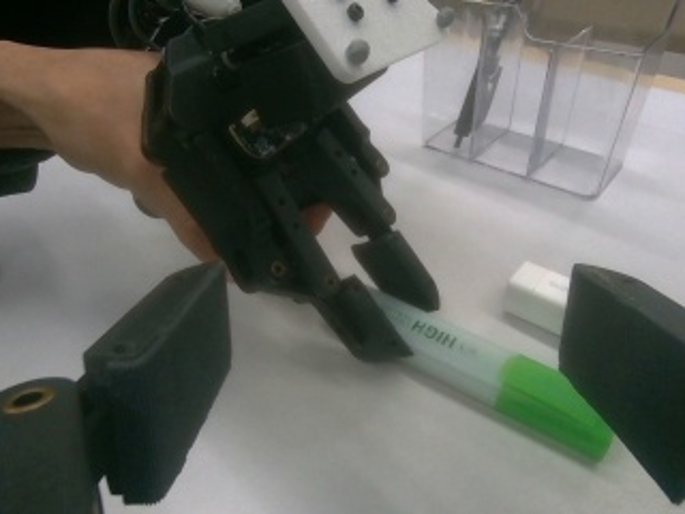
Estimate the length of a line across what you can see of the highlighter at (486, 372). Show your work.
Real size ≈ 2.3 cm
Edges: (473, 397), (501, 347)
Apparent size = √((501 − 473)² + (397 − 347)²) = 57 px
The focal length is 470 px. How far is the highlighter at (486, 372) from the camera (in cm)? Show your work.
Distance from the camera = focal length × real size ÷ apparent size = 470 × 2.3 ÷ 57 = 19.0 cm
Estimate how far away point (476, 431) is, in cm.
17.5
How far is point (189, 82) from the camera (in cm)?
13.9
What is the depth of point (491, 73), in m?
0.276
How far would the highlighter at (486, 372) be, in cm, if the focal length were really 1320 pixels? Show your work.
Distance from the camera = focal length × real size ÷ apparent size = 1320 × 2.3 ÷ 57 = 53.3 cm
